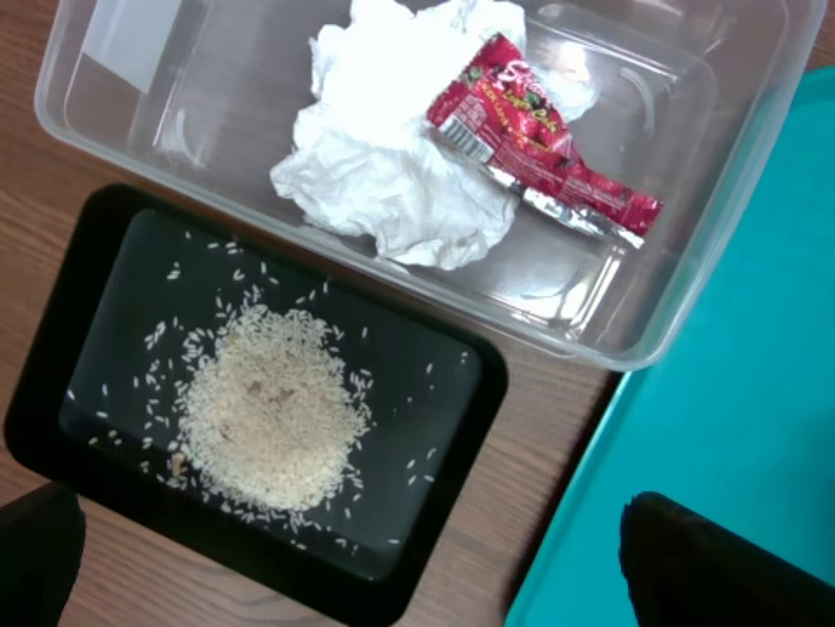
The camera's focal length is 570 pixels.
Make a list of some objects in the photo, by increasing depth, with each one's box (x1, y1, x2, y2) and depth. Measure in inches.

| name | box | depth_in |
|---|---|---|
| red snack wrapper | [428, 35, 663, 247] | 12.3 |
| crumpled white tissue | [271, 0, 525, 270] | 13.1 |
| clear plastic container | [37, 0, 825, 369] | 14.3 |
| pile of white rice | [179, 301, 371, 512] | 14.5 |
| black tray | [5, 186, 508, 625] | 14.8 |

